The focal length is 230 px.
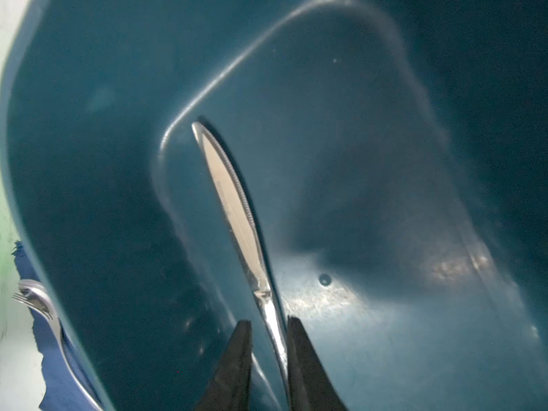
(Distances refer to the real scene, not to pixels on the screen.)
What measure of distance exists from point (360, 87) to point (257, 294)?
0.107 meters

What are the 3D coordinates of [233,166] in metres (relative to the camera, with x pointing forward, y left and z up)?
(0.120, 0.022, 0.019)

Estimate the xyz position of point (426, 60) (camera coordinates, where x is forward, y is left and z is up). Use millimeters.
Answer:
(80, -52, 47)

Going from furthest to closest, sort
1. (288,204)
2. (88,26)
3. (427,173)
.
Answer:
(288,204)
(427,173)
(88,26)

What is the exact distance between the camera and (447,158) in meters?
0.087

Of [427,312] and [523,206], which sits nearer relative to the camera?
[523,206]

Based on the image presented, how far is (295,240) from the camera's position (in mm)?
119

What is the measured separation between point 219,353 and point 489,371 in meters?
0.126

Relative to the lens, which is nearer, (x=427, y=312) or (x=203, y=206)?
(x=427, y=312)

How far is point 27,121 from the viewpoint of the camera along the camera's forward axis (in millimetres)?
77

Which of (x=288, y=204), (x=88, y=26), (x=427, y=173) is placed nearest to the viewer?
(x=88, y=26)

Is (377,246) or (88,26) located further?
(377,246)

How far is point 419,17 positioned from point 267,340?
0.156 metres

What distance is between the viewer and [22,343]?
281mm

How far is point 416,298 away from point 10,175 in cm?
16.6

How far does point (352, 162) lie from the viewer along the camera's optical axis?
0.099m

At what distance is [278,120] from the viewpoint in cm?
10.6

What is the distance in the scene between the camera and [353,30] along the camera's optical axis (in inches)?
3.41

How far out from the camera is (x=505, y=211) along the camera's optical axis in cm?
8.2

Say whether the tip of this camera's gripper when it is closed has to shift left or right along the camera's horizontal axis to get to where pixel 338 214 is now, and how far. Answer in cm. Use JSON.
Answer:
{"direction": "right", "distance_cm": 3.4}

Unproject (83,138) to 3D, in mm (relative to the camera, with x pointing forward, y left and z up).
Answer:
(94, 81, 27)

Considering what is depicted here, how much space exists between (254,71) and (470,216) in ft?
0.339

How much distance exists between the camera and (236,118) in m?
0.114

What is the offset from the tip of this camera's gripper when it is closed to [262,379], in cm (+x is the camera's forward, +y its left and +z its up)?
(5.3, 0.3, -5.5)

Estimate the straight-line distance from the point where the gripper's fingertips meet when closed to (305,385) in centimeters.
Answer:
3.5

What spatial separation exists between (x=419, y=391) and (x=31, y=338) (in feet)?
1.292

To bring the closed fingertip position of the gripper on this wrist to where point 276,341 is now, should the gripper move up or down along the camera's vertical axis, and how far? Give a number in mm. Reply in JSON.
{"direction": "down", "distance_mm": 24}
